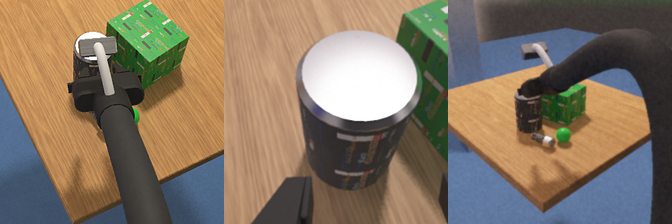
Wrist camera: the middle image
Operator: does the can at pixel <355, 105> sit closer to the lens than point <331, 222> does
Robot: Yes.
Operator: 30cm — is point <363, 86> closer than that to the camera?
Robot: Yes.
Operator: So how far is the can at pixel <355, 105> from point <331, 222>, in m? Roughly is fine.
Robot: 0.12
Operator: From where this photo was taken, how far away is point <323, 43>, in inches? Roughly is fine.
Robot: 7
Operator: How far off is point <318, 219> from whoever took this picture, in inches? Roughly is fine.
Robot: 9
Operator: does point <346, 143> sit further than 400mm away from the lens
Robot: No.
